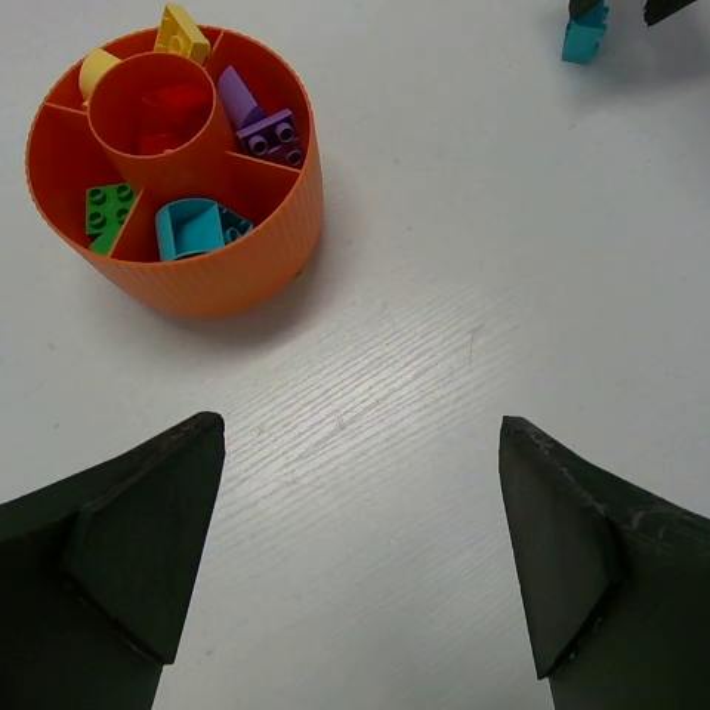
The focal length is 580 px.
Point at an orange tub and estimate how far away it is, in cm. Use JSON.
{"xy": [80, 151], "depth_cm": 33.2}
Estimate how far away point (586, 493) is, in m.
0.091
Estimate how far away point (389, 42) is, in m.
0.434
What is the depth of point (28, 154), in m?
0.295
